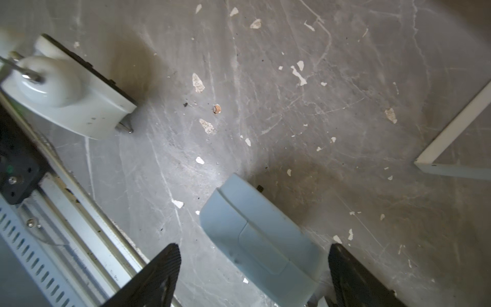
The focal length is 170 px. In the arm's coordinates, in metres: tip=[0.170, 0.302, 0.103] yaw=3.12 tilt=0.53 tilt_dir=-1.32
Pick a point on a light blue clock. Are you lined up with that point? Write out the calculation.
Light blue clock: at (239, 212)
Where the gripper would land: (265, 208)
Gap right in the picture ~ -0.007 m
Gap up in the picture ~ 0.020 m (as if seen from straight overhead; perspective puts the point's pixel below the landing spot)
Picture right, in the arm's axes = (cos(yaw), sin(yaw)) = (cos(3.12), sin(3.12)) = (-1.000, 0.022)
Picture up, in the arm's axes = (-sin(yaw), cos(yaw)) = (-0.022, -1.000)
Move = gap right * picture right + gap up * picture up = -0.007 * (-1.000, 0.022) + 0.020 * (-0.022, -1.000) = (0.007, -0.020) m
New position = tip + move = (0.170, 0.302) + (0.007, -0.020) = (0.177, 0.282) m
Length of the move = sqrt(0.007**2 + (-0.020)**2) = 0.021 m
Lined up (within 0.02 m)? 0.021 >= 0.02, so no
